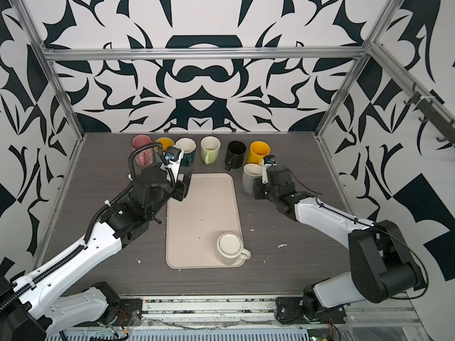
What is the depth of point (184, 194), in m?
0.678
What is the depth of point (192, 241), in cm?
88.5
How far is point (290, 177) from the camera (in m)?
0.720
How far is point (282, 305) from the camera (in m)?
0.758
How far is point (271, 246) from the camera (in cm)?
88.1
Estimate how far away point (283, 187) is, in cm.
71.6
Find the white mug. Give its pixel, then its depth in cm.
(230, 248), 80.0 cm
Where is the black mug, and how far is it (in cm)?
(235, 152), 104.1 cm
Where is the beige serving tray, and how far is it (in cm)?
(194, 225), 93.2 cm
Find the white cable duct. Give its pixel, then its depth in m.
(262, 338), 0.716 m
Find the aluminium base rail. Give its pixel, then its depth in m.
(174, 313), 0.760 m
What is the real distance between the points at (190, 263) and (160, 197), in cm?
39.2
